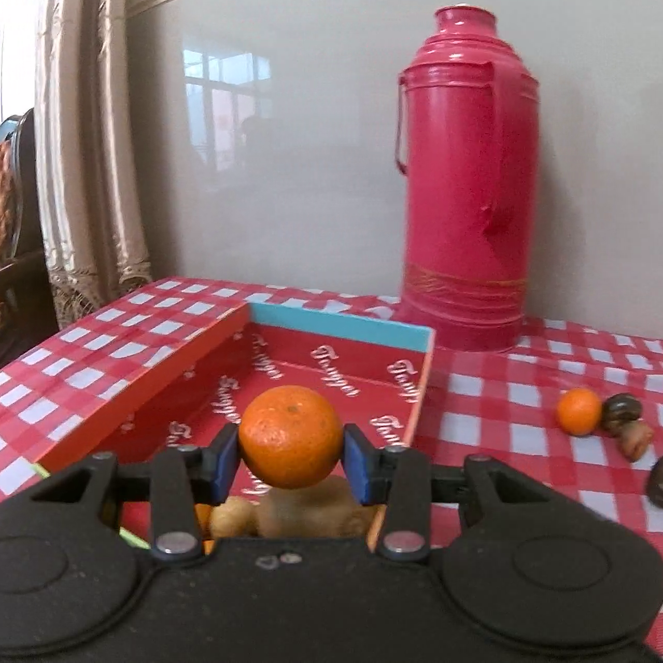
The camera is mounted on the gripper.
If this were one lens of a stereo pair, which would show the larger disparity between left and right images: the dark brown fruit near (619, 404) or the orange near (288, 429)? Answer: the orange
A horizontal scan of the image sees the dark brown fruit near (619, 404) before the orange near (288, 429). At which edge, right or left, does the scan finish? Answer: left
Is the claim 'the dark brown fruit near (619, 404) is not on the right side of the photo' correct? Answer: no
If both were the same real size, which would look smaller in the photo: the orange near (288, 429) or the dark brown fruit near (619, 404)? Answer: the dark brown fruit
